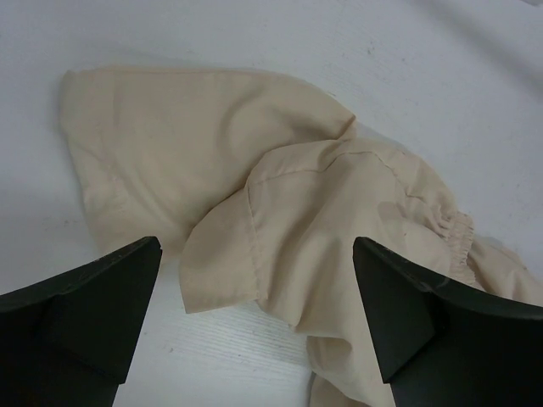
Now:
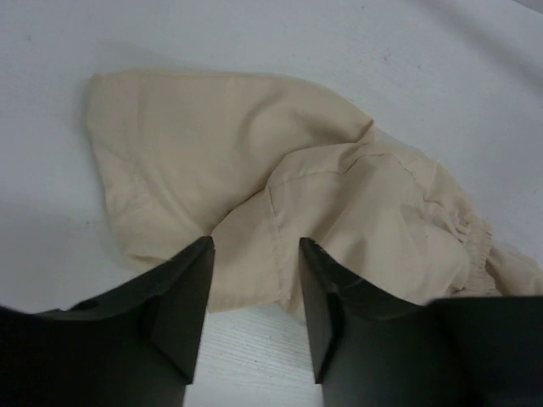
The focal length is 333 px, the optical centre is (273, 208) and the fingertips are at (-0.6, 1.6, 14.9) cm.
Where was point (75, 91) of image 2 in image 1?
[48, 89]
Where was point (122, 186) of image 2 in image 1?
[99, 185]
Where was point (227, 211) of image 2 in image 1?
[207, 209]
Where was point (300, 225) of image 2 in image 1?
[277, 226]
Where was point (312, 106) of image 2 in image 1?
[293, 102]
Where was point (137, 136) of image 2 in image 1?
[113, 134]
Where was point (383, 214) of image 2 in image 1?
[360, 213]
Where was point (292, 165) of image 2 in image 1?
[271, 164]
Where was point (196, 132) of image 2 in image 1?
[174, 130]
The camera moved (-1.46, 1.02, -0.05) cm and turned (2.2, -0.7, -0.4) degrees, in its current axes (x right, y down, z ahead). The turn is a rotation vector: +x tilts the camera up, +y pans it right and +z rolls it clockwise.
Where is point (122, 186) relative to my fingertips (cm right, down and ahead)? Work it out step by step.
Same point in image 1: (99, 185)
Lens distortion: small
Without the rotation = (99, 185) rotated by (-2.2, 0.7, 0.4) degrees = (105, 197)
Disparity in x = 105 - 122 = -17 px
Pixels from centre = 105 - 273 = -168 px
Depth = (focal length * move right - pixels from centre * move ahead) / disparity = (333 * (-1.46) - (-168) * (-0.05)) / (-17) = (-486.18 - 8.4) / (-17) = -494.58 / (-17) = 29.1 cm
Right of the camera = (x - centre x) * depth / focal length = (122 - 273) * 29.1 / 333 = -13.2 cm
Down from the camera = (y - centre y) * depth / focal length = (186 - 208) * 29.1 / 333 = -1.9 cm
From the fingertips = (right, down, depth) - fingertips = (-13.2, -1.9, 29.1) - (-0.6, 1.6, 14.9) = (-12.6, -3.5, 14.2) cm
If I closed now, would that point be between the fingertips? no
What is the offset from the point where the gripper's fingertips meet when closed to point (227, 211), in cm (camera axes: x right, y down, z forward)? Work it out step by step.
Same point in image 1: (207, 209)
Lens distortion: small
Without the rotation = (207, 209) rotated by (-2.2, 0.7, 0.4) degrees = (211, 221)
Disparity in x = 211 - 227 = -16 px
Pixels from centre = 211 - 273 = -62 px
Depth = (focal length * move right - pixels from centre * move ahead) / disparity = (333 * (-1.46) - (-62) * (-0.05)) / (-16) = (-486.18 - 3.1) / (-16) = -489.28 / (-16) = 30.6 cm
Right of the camera = (x - centre x) * depth / focal length = (227 - 273) * 30.6 / 333 = -4.2 cm
Down from the camera = (y - centre y) * depth / focal length = (211 - 208) * 30.6 / 333 = 0.3 cm
From the fingertips = (right, down, depth) - fingertips = (-4.2, 0.3, 30.6) - (-0.6, 1.6, 14.9) = (-3.6, -1.3, 15.7) cm
If I closed now, would that point be between the fingertips? no
